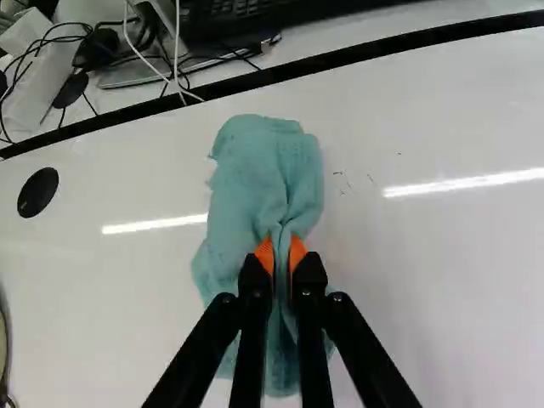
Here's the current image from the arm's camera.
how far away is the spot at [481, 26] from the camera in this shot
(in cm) 26.4 centimeters or so.
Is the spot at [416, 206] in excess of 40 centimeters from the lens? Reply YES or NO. NO
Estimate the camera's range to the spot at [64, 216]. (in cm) The camera is 29.4 centimeters from the spot at [64, 216].
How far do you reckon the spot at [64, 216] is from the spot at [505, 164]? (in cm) 56.2 centimeters or so.
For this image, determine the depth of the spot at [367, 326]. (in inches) It's 4.2 inches away.
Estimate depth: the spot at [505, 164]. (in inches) Somewhere near 7.9 inches.
